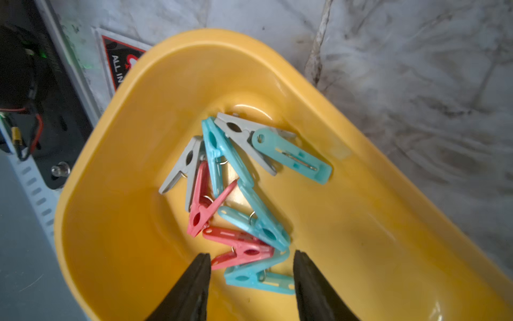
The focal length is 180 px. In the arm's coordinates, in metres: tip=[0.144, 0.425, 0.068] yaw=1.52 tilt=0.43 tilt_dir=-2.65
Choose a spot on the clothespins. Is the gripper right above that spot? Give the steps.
Clothespins: pixel (260, 209)
Going straight down, the gripper lands at: (264, 231)
Gap right in the image ≈ -0.004 m
Gap up in the image ≈ 0.014 m
Image right, in the arm's axes = (cos(yaw), sin(yaw)) = (cos(1.52), sin(1.52)) = (0.051, 0.999)
Image up, in the arm's axes = (-sin(yaw), cos(yaw)) = (-0.999, 0.051)
Move = gap right × image right + gap up × image up = -0.004 × (0.051, 0.999) + 0.014 × (-0.999, 0.051) = (-0.014, -0.003) m
Goal = tip + move = (0.144, 0.425) + (-0.014, -0.003) = (0.130, 0.422) m
Distance to move = √((-0.014)² + (-0.003)²) = 0.014 m
Lined up (within 0.02 m)? 0.014 < 0.02, so yes
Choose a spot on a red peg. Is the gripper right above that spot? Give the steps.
Red peg: pixel (238, 247)
Going straight down, the gripper lands at: (264, 231)
Gap right in the image ≈ -0.020 m
Gap up in the image ≈ -0.015 m
Image right, in the arm's axes = (cos(yaw), sin(yaw)) = (cos(1.52), sin(1.52)) = (0.051, 0.999)
Image up, in the arm's axes = (-sin(yaw), cos(yaw)) = (-0.999, 0.051)
Move = gap right × image right + gap up × image up = -0.020 × (0.051, 0.999) + (-0.015) × (-0.999, 0.051) = (0.014, -0.021) m
Goal = tip + move = (0.144, 0.425) + (0.014, -0.021) = (0.158, 0.404) m
Distance to move = √(0.014² + (-0.021)²) = 0.025 m
Lined up (within 0.02 m)? 0.025 ≥ 0.02, so no
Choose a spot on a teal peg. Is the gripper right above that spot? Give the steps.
Teal peg: pixel (258, 278)
Going straight down, the gripper lands at: (264, 231)
Gap right in the image ≈ -0.005 m
Gap up in the image ≈ -0.037 m
Image right, in the arm's axes = (cos(yaw), sin(yaw)) = (cos(1.52), sin(1.52)) = (0.051, 0.999)
Image up, in the arm's axes = (-sin(yaw), cos(yaw)) = (-0.999, 0.051)
Move = gap right × image right + gap up × image up = -0.005 × (0.051, 0.999) + (-0.037) × (-0.999, 0.051) = (0.037, -0.007) m
Goal = tip + move = (0.144, 0.425) + (0.037, -0.007) = (0.181, 0.418) m
Distance to move = √(0.037² + (-0.007)²) = 0.038 m
Lined up (within 0.02 m)? 0.038 ≥ 0.02, so no
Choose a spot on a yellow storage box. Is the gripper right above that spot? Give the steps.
Yellow storage box: pixel (125, 167)
Going straight down, the gripper lands at: (264, 231)
Gap right in the image ≈ -0.082 m
Gap up in the image ≈ 0.044 m
Image right, in the arm's axes = (cos(yaw), sin(yaw)) = (cos(1.52), sin(1.52)) = (0.051, 0.999)
Image up, in the arm's axes = (-sin(yaw), cos(yaw)) = (-0.999, 0.051)
Move = gap right × image right + gap up × image up = -0.082 × (0.051, 0.999) + 0.044 × (-0.999, 0.051) = (-0.048, -0.080) m
Goal = tip + move = (0.144, 0.425) + (-0.048, -0.080) = (0.096, 0.345) m
Distance to move = √((-0.048)² + (-0.080)²) = 0.093 m
Lined up (within 0.02 m)? 0.093 ≥ 0.02, so no
